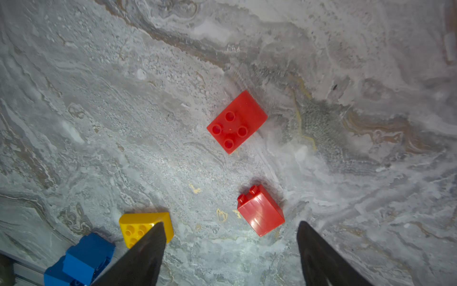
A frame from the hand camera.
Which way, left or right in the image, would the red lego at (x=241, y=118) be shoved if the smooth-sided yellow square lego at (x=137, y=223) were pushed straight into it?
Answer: right
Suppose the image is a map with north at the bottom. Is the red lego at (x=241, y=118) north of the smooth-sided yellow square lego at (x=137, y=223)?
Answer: no
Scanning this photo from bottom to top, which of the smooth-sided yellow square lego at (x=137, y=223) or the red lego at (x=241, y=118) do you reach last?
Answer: the red lego
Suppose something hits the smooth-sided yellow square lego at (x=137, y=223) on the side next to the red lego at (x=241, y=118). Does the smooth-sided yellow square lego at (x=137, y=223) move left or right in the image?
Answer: left
